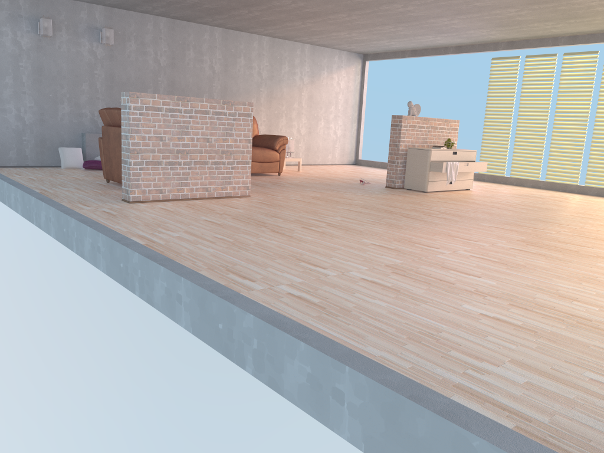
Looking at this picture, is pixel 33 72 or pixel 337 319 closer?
pixel 337 319

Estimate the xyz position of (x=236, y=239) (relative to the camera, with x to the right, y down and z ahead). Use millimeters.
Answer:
(-476, 96, 3785)

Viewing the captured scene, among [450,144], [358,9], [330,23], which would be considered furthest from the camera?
[330,23]

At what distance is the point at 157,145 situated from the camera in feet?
17.0

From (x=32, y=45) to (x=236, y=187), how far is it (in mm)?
4170

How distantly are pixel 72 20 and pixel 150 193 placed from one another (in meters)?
4.22

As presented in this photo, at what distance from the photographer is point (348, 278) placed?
2.98m

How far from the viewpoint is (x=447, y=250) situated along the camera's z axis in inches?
150

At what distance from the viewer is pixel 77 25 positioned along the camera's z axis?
7860mm

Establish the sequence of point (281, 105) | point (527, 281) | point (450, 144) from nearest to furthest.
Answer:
1. point (527, 281)
2. point (450, 144)
3. point (281, 105)

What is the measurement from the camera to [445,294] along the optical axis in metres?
2.77

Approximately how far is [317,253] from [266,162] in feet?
16.7

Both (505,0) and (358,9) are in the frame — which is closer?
(505,0)

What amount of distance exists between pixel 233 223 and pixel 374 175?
5728 mm

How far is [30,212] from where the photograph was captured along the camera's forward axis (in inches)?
174

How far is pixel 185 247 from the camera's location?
3.48 m

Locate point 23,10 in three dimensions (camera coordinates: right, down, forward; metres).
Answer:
(-3.93, -3.04, 7.37)

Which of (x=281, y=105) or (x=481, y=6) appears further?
(x=281, y=105)

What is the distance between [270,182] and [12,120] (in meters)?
3.82

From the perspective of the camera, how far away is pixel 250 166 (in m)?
5.92

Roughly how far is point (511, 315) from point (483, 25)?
6.62m

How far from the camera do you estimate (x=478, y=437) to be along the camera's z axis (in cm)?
124

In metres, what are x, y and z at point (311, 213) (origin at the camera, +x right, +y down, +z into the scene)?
(0.09, -0.12, 5.09)
